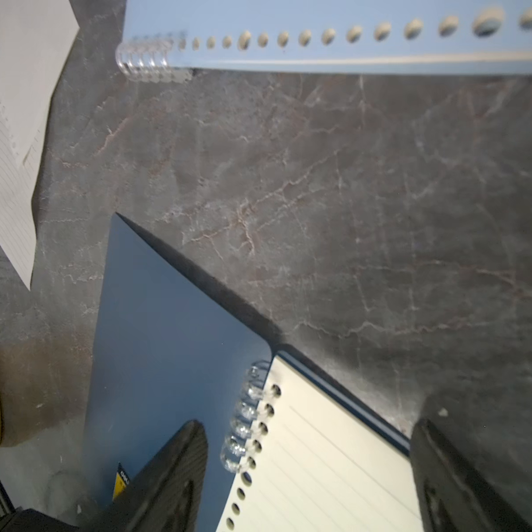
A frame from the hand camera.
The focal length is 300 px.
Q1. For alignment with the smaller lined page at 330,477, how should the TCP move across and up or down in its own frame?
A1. right 8 millimeters, down 33 millimeters

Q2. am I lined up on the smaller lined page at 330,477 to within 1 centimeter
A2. no

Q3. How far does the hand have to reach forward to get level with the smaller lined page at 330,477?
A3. 7 millimeters

